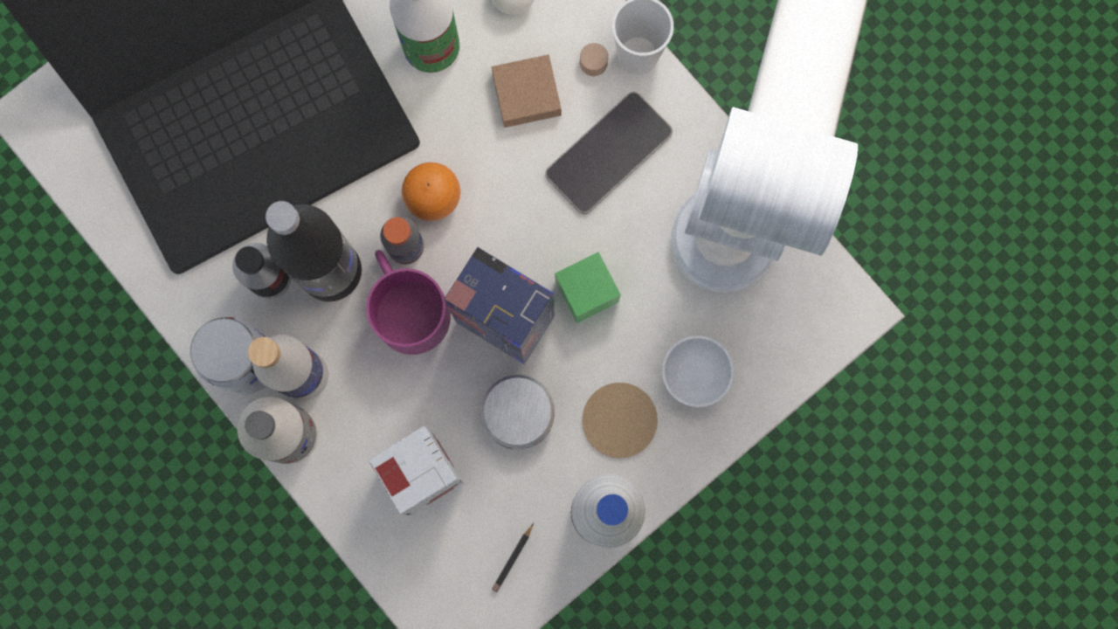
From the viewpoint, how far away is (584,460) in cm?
167.3

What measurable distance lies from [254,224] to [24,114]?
31.7 cm

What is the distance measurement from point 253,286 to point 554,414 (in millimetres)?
371

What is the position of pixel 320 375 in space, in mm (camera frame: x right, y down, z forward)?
(-272, 69, 1637)

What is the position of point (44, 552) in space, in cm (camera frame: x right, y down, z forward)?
(-88.7, 41.0, 247.1)

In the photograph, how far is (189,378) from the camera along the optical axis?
2.52m

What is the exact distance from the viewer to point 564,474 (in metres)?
1.67

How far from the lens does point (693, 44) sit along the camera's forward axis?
2.60 m

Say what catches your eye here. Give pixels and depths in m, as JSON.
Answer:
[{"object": "laptop", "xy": [223, 107], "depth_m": 1.723}, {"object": "cylinder", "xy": [594, 59], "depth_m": 1.719}]

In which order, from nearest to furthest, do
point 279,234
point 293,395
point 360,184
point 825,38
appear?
point 825,38, point 279,234, point 293,395, point 360,184

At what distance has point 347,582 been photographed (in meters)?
2.46

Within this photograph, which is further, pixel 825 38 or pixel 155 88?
pixel 155 88

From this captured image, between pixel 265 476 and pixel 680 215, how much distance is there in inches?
43.84

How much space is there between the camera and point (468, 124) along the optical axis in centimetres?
173.3

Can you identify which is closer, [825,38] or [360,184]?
[825,38]

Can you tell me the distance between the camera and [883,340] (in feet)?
8.28

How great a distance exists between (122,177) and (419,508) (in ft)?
1.75

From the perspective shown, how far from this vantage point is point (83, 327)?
252.9 cm
